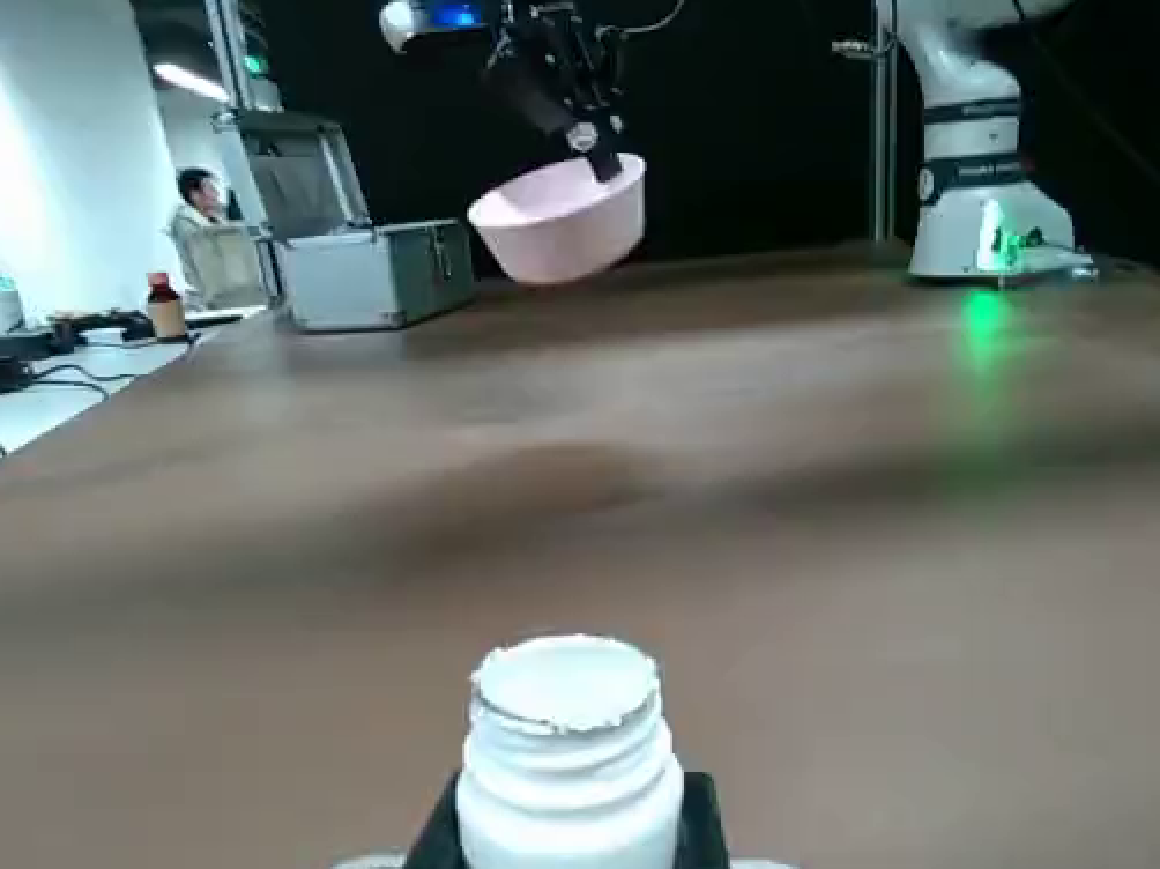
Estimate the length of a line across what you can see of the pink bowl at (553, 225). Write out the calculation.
Physical size ≈ 9.6 cm
Opposite edges: (488, 247), (643, 195)
Size in the image = √((643 − 488)² + (247 − 195)²) = 163 px
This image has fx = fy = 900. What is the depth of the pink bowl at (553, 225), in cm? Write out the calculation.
Depth = focal length × physical size / size in the image = 900 × 9.6 / 163 = 53.0 cm
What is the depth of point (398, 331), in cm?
113.0
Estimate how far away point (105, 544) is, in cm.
48.2
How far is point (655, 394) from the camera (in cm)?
69.6
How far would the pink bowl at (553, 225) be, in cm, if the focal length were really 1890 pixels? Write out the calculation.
Depth = focal length × physical size / size in the image = 1890 × 9.6 / 163 = 111.3 cm
